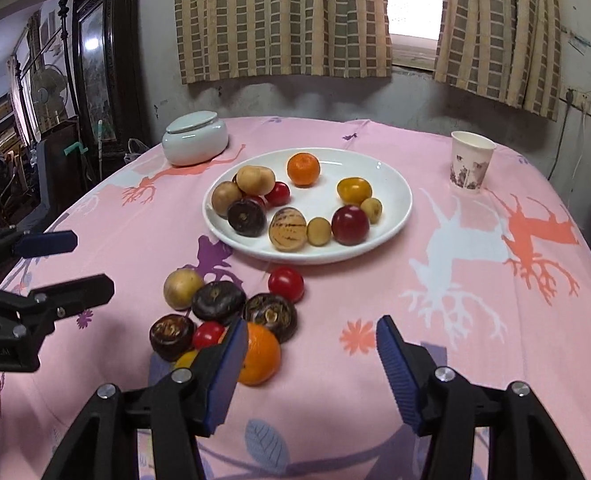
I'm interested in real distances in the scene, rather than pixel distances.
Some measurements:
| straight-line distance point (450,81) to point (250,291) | 89 cm |
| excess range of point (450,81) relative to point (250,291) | 42 cm |
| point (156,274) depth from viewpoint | 28 cm |
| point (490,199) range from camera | 33 cm |
